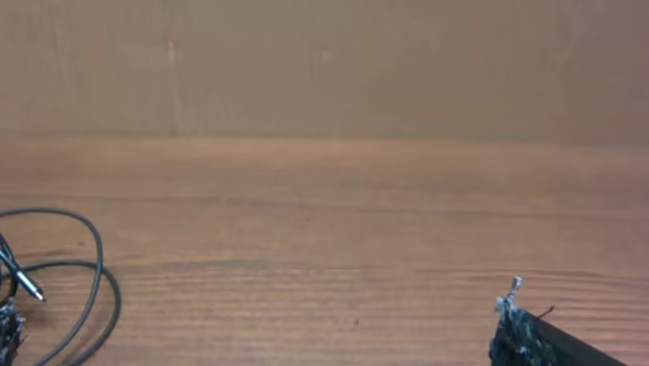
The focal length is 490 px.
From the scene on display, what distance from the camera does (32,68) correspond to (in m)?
0.583

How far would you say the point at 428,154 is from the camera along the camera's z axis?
1.970 ft

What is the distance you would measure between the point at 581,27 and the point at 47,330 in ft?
2.000

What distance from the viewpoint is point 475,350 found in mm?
340

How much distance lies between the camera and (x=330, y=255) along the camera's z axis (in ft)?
1.377

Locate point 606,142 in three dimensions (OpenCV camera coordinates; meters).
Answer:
(0.339, -0.051, 0.641)

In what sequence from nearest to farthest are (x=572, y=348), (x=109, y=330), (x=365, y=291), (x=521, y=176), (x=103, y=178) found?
(x=572, y=348) → (x=109, y=330) → (x=365, y=291) → (x=103, y=178) → (x=521, y=176)

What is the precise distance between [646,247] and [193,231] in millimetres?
388

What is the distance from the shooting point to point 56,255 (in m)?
0.400

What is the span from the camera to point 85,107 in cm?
61.0

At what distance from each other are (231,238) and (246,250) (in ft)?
0.071

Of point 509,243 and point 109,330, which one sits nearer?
point 109,330

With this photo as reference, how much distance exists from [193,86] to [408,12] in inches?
10.77

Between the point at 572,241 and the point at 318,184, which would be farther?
the point at 318,184

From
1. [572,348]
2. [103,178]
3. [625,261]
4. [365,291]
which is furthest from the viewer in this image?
[103,178]

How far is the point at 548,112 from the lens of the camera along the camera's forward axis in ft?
2.048

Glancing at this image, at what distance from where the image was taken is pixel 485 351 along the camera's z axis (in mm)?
339

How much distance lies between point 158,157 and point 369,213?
26.5 cm

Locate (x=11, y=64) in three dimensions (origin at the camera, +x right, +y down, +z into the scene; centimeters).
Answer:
(-40.8, -15.5, 58.0)

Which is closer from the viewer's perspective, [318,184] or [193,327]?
[193,327]

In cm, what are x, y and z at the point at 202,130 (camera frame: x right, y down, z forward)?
(-16.2, -7.0, 62.8)

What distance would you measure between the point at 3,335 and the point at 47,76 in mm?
610

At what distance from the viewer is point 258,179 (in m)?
0.529
